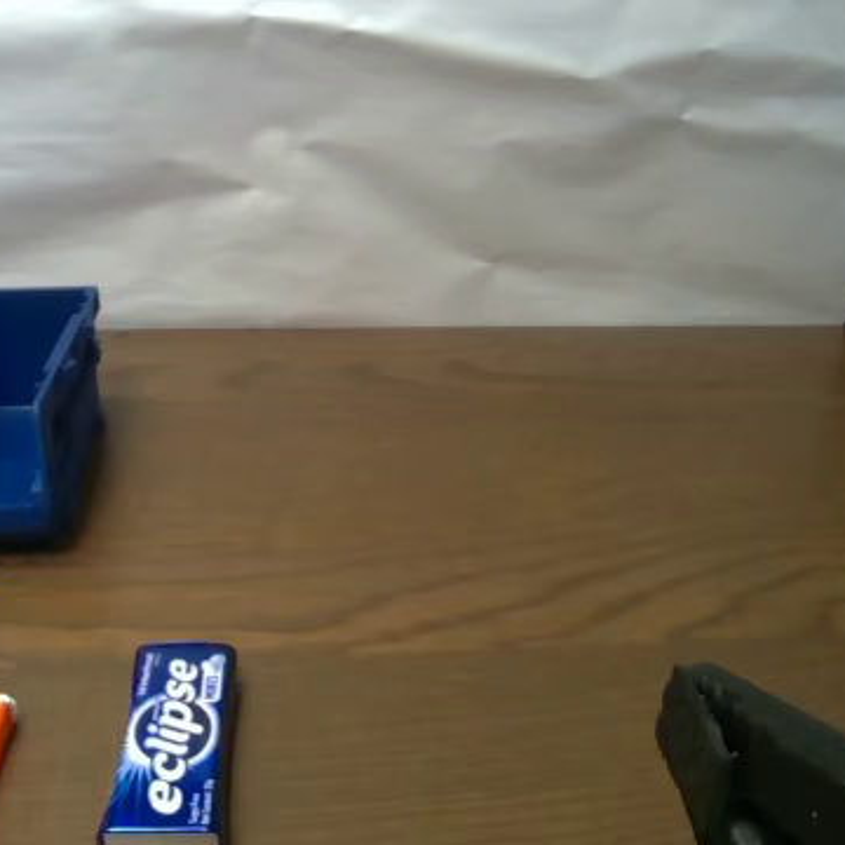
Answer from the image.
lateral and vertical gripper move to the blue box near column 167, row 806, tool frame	left: 0.048 m and down: 0.147 m
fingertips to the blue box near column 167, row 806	0.176 m
